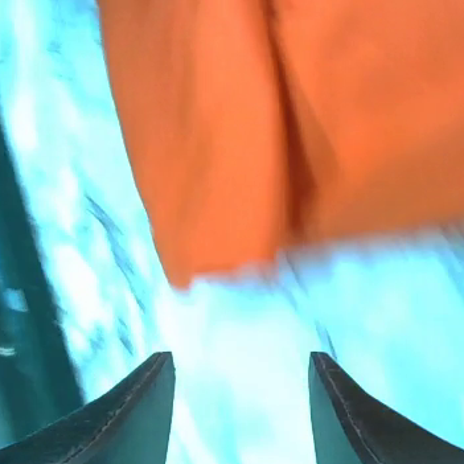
Input: In image terms, is the orange fabric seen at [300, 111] left of the end effector? Answer yes or no.
Output: No
